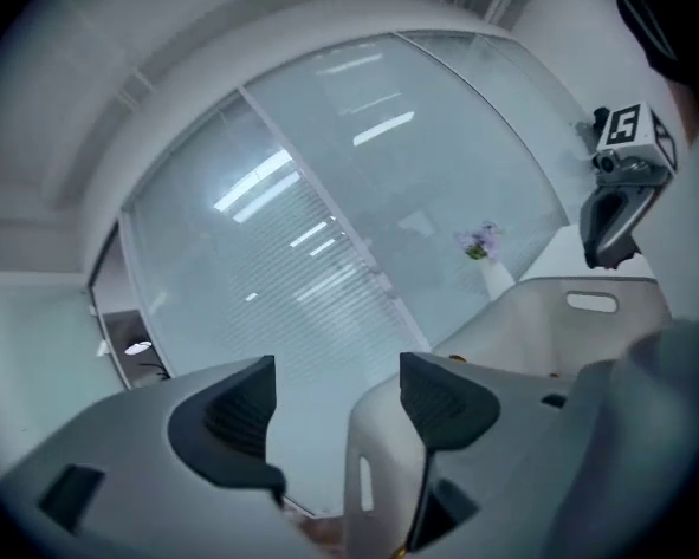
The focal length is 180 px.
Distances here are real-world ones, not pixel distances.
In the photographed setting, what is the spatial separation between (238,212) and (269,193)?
0.506 ft

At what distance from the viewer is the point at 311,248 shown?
623 mm

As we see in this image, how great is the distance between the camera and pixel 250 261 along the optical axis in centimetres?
63.5

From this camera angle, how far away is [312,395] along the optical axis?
24.76 inches

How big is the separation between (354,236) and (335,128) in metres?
0.489

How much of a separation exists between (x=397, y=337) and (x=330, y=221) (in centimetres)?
47.6

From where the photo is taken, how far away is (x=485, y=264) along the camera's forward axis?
1.487 ft

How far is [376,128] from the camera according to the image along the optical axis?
0.603 m

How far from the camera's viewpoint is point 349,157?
60.7cm

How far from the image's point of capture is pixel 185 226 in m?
0.644

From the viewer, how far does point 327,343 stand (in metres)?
0.626

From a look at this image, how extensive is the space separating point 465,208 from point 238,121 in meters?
1.142

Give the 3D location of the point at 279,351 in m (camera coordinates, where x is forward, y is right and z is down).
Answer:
(0.635, -0.265, 0.280)

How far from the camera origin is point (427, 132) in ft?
1.980

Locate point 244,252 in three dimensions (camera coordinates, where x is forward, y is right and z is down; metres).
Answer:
(0.635, -0.414, -0.106)

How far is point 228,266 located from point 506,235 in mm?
1160

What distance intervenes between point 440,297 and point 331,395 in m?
0.548

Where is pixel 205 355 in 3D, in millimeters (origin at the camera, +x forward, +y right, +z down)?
(649, -654, 355)
